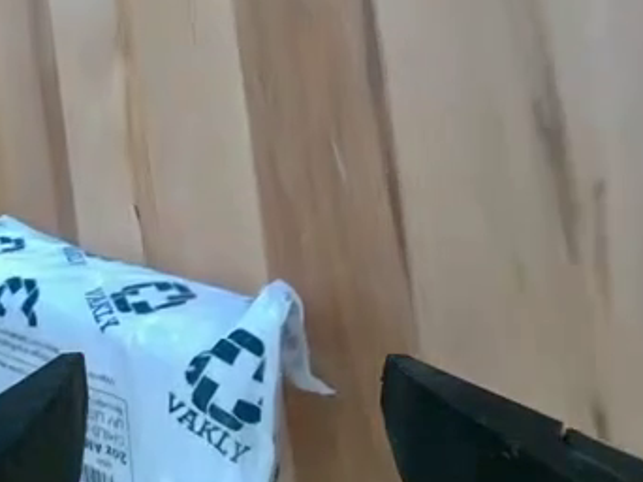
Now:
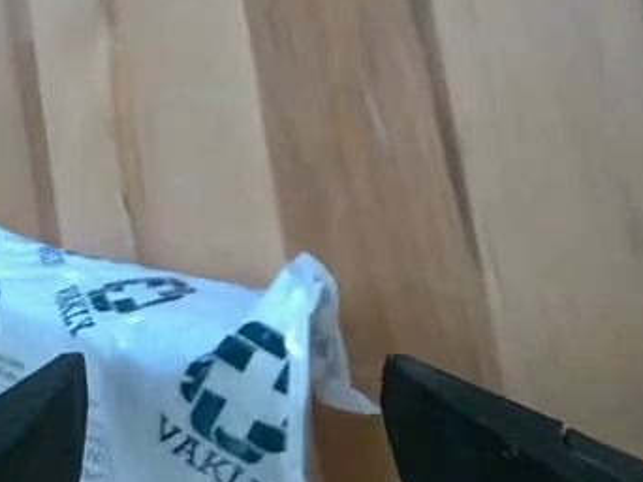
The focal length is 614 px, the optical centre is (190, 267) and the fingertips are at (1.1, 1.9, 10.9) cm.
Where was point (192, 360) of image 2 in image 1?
[195, 355]
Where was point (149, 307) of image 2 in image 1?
[161, 310]
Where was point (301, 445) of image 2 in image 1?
[272, 417]
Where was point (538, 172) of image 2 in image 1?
[455, 220]
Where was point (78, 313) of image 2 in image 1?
[105, 313]
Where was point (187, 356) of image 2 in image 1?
[191, 352]
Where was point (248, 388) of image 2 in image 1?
[235, 376]
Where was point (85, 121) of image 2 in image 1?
[102, 139]
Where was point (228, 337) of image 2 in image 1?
[221, 340]
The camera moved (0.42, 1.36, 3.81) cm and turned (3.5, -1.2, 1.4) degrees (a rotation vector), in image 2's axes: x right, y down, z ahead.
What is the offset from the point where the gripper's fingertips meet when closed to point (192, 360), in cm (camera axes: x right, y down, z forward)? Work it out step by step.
Match in image 1: (195, 355)
Lens distortion: small
With the camera's turn undone = (195, 355) rotated by (-3.5, 1.2, -1.4) degrees = (211, 393)
Disparity in y = 393 - 360 = 33 px
Pixels from centre = 393 - 267 = 126 px
Depth = (focal length * move down - pixels from centre * move ahead) / disparity = (614 * 1.36 - 126 * 3.81) / 33 = (835.04 - 480.06) / 33 = 354.98 / 33 = 10.8 cm
Right of the camera = (x - centre x) * depth / focal length = (192 - 190) * 10.8 / 614 = 0.0 cm
Down from the camera = (y - centre y) * depth / focal length = (360 - 267) * 10.8 / 614 = 1.6 cm
Offset = (right, down, depth) - fingertips = (0.0, 1.6, 10.8) - (1.1, 1.9, 10.9) = (-1.1, -0.3, -0.1) cm
Between the fingers? yes
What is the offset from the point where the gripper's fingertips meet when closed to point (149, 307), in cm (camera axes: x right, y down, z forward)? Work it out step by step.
Match in image 1: (161, 310)
Lens distortion: small
With the camera's turn undone = (161, 310) rotated by (-3.5, 1.2, -1.4) degrees = (175, 348)
Disparity in y = 348 - 307 = 41 px
Pixels from centre = 348 - 267 = 81 px
Depth = (focal length * move down - pixels from centre * move ahead) / disparity = (614 * 1.36 - 81 * 3.81) / 41 = (835.04 - 308.61) / 41 = 526.43 / 41 = 12.8 cm
Right of the camera = (x - centre x) * depth / focal length = (149 - 190) * 12.8 / 614 = -0.9 cm
Down from the camera = (y - centre y) * depth / focal length = (307 - 267) * 12.8 / 614 = 0.8 cm
Offset = (right, down, depth) - fingertips = (-0.9, 0.8, 12.8) - (1.1, 1.9, 10.9) = (-2.0, -1.1, 1.9) cm
Between the fingers? no
